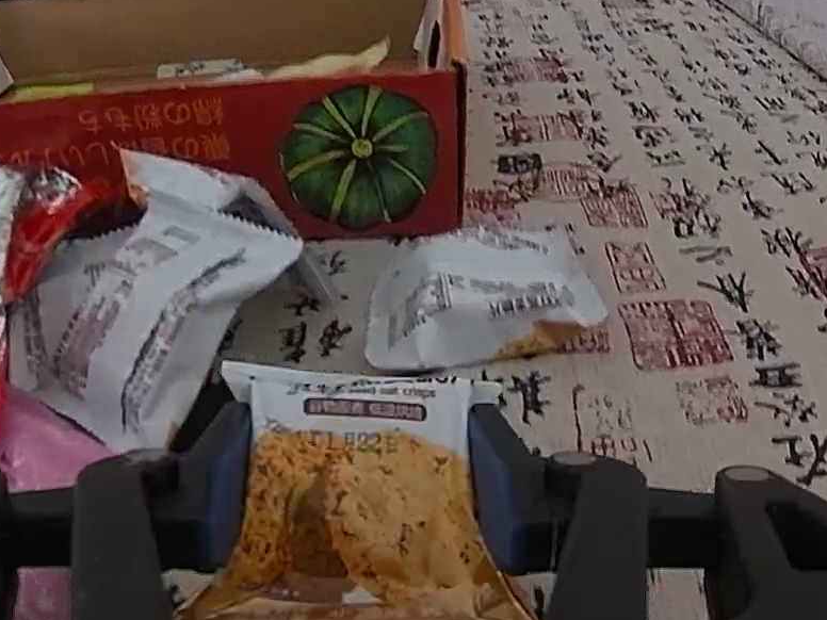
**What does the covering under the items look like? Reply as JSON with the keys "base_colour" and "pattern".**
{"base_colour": "beige", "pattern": "black calligraphy-style characters and red seal-like stamps"}

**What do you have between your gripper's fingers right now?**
A packaged crisp snack

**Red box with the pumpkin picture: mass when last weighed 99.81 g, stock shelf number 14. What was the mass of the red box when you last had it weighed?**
The red box's mass was 99.81 g when last weighed.

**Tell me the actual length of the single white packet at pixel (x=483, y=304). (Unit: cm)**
7.4

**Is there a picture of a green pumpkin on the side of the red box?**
Yes, a green pumpkin is pictured on the side of the red box.

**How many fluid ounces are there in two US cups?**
16 fluid ounces

